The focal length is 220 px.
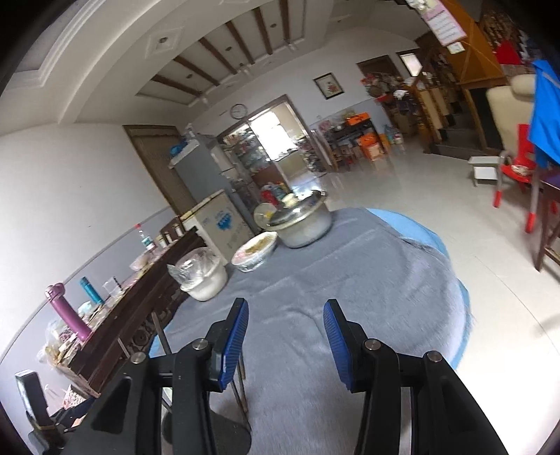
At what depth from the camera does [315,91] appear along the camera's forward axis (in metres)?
3.75

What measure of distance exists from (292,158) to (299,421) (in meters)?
5.16

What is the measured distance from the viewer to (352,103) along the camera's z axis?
12.446ft

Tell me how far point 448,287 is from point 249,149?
489.4 cm

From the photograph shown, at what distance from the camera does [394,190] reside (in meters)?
2.06

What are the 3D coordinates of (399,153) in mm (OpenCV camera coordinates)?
(1997, -1616, 3076)

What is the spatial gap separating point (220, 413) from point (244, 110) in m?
5.04

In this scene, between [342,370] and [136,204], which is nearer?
[342,370]

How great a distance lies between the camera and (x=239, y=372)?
0.35 meters

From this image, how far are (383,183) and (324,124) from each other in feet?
8.27

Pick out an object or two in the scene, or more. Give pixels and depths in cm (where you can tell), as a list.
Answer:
- red chair (515, 175)
- holder (224, 434)
- chopstick (240, 389): 30.9 cm

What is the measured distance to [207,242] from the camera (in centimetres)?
197.5

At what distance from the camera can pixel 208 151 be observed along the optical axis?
9.141 ft

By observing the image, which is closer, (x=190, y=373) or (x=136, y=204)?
(x=190, y=373)

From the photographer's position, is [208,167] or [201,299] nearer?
[201,299]

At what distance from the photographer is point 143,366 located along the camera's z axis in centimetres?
6.0

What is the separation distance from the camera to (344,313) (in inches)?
13.77

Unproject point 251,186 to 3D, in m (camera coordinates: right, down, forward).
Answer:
(-0.622, -1.178, 4.061)
